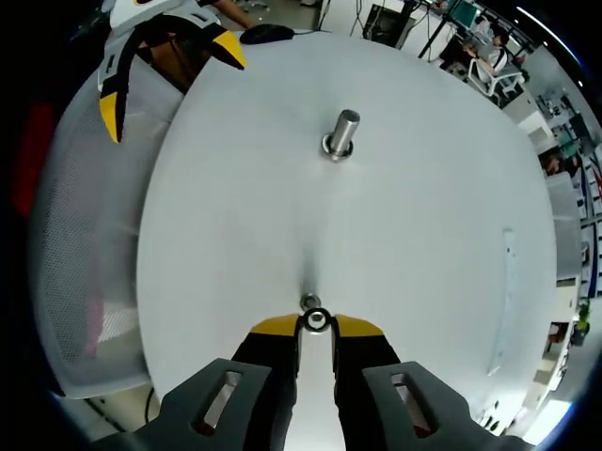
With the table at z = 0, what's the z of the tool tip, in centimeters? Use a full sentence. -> The tool tip's height over the table is 6.1 cm.
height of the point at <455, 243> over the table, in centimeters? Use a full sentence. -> Relative to the table, the height of the point at <455, 243> is 0.0 cm.
